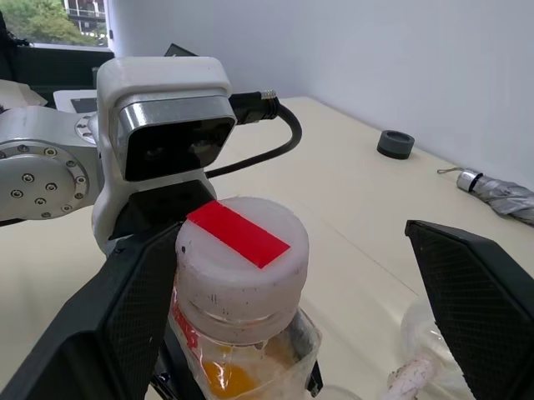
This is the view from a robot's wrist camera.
Which is nearest the camera out of the bottle at (249, 342) and the small dark round cap at (395, 145)?
A) the small dark round cap
B) the bottle
=> B
Would the small dark round cap at (395, 145) go between two walls 30mm apart?
A) No
B) Yes
=> A
From this vantage point, how far off is the white cap at (239, 303)?
A) 88mm
B) 157mm
=> A
